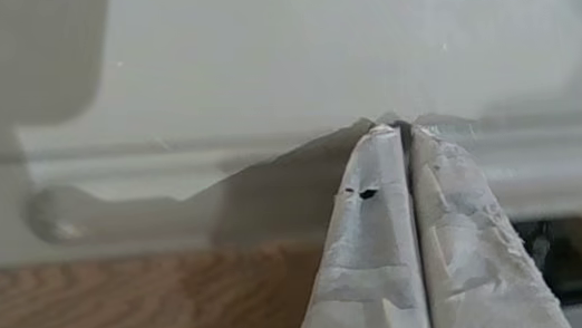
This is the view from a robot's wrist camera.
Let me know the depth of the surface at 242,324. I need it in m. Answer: It's roughly 0.820 metres from the lens.
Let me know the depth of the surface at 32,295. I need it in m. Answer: It's roughly 0.776 metres from the lens.
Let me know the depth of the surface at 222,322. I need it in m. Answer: It's roughly 0.816 metres from the lens.
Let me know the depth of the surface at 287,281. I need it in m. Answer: It's roughly 0.811 metres from the lens.
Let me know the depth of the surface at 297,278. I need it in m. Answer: It's roughly 0.807 metres from the lens.
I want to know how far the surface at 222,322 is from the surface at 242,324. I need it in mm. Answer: 23 millimetres
